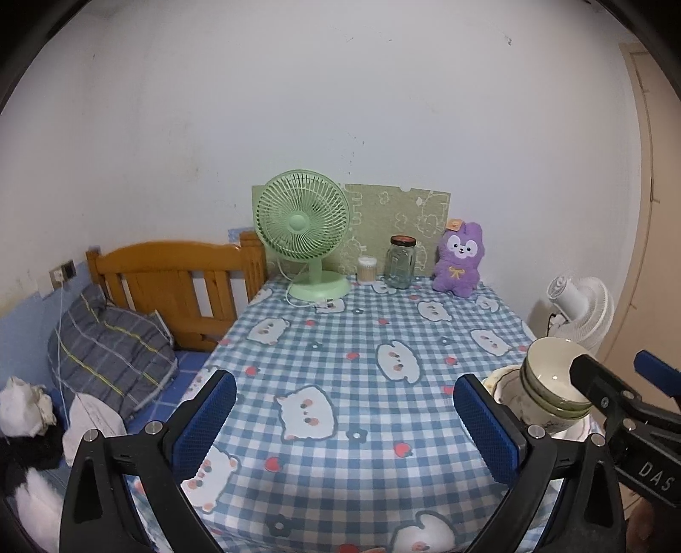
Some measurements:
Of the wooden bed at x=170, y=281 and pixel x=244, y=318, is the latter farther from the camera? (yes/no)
No.
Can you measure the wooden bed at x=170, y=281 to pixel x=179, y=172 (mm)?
Roughly 397 mm.
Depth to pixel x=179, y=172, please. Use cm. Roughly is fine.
Roughly 67 cm.
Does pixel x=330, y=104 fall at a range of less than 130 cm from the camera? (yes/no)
Yes.
